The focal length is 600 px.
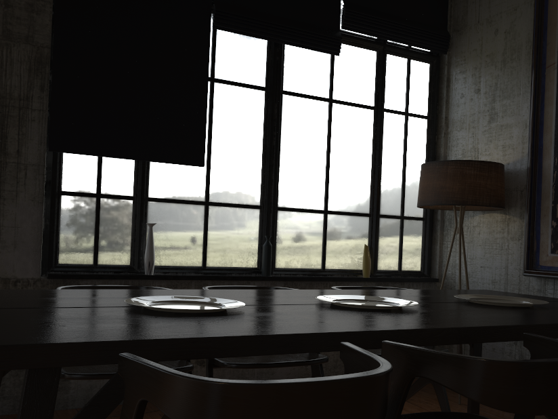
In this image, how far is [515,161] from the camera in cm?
544

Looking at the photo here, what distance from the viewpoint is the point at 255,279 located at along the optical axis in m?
5.06

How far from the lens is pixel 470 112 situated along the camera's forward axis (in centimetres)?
595

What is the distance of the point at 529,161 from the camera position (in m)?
5.16

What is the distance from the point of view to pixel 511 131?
217 inches

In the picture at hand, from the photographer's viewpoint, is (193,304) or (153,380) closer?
(153,380)

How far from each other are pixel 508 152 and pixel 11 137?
164 inches

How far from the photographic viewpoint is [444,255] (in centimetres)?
611

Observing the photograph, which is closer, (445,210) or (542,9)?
(542,9)

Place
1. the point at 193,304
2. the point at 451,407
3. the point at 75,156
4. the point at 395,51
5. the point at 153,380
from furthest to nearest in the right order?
1. the point at 395,51
2. the point at 451,407
3. the point at 75,156
4. the point at 193,304
5. the point at 153,380

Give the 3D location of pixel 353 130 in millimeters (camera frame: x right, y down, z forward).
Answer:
(703, -747, 5764)

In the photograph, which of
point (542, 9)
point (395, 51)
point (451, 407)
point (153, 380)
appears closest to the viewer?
point (153, 380)

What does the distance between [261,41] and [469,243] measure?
2.73 metres

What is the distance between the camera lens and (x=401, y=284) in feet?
19.3

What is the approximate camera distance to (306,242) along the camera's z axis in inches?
216

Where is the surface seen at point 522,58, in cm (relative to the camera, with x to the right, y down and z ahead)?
(216, -134, 546)

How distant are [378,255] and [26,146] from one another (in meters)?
3.34

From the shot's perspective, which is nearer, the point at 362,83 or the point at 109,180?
the point at 109,180

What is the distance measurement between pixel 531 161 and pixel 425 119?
134 cm

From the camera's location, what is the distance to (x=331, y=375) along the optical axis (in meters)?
5.47

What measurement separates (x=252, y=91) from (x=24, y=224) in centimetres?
219

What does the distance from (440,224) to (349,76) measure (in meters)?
1.75

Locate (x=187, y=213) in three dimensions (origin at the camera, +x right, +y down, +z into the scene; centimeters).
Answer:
(-76, 4, 493)
